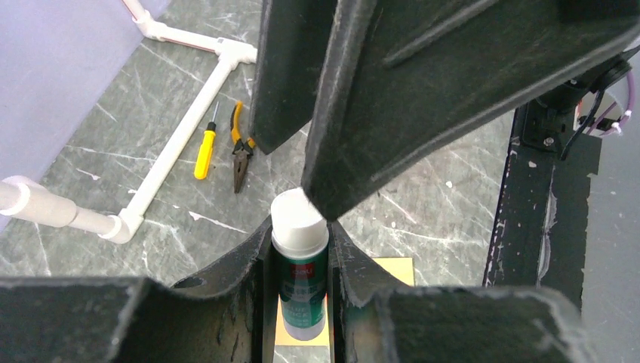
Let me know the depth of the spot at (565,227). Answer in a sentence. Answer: From the viewpoint of this photo, the spot at (565,227) is 450 mm away.
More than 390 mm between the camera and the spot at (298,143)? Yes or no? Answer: Yes
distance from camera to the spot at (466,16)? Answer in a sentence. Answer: Seen from the camera, the spot at (466,16) lies at a depth of 64 mm.
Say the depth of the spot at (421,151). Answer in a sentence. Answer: The picture puts the spot at (421,151) at a depth of 74 mm.
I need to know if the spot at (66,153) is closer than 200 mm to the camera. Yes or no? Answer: No
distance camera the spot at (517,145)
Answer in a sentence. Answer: Seen from the camera, the spot at (517,145) lies at a depth of 505 mm.
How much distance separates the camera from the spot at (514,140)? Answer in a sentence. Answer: The z-distance from the camera to the spot at (514,140) is 508 mm.
